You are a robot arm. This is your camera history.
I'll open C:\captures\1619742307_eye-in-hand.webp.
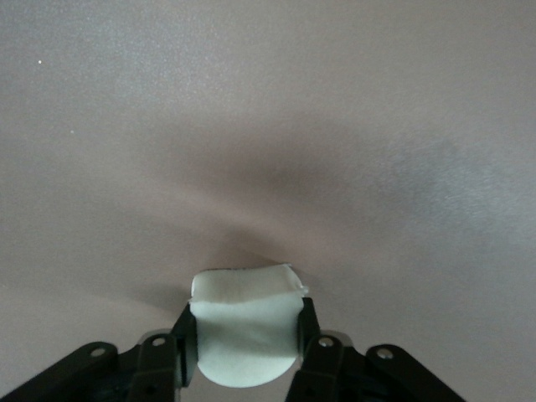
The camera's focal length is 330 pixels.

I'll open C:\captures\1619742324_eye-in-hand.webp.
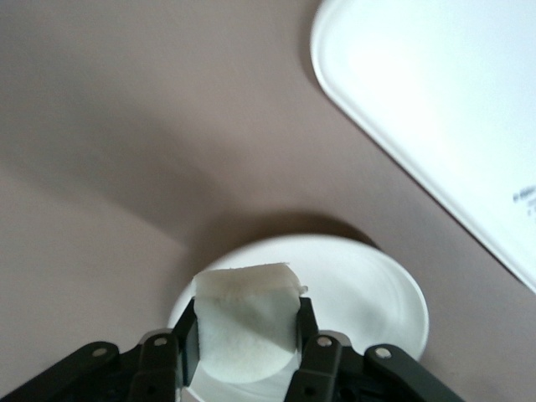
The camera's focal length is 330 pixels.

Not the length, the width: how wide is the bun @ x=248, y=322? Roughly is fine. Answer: Around 4 centimeters
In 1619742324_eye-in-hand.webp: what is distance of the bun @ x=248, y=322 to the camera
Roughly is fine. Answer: Around 14 centimeters
